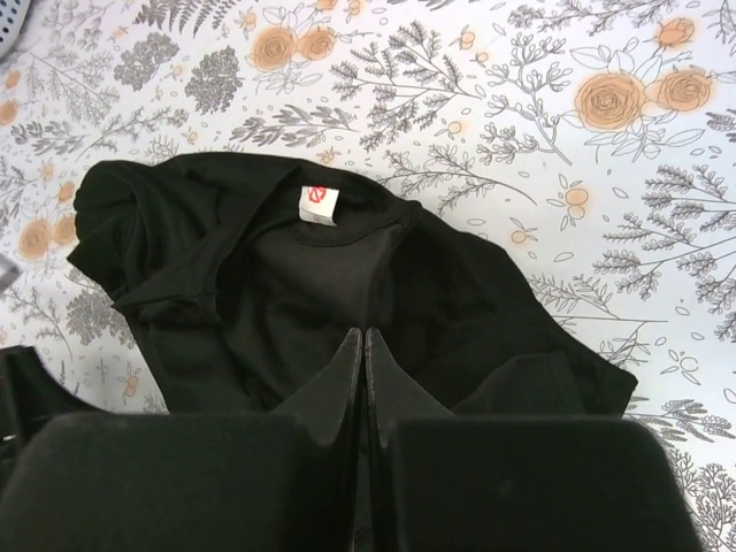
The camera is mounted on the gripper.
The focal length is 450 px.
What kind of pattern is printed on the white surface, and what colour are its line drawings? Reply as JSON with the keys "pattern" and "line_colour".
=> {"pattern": "floral", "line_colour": "grey"}
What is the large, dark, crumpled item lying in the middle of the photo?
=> A black garment, likely a shirt
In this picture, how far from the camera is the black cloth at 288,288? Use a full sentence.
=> Seen from the camera, the black cloth at 288,288 lies at a depth of 310 millimeters.
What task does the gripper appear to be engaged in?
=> Handling or folding clothing
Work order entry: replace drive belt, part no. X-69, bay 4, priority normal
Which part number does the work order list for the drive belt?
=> X-69
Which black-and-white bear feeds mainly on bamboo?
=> The giant panda
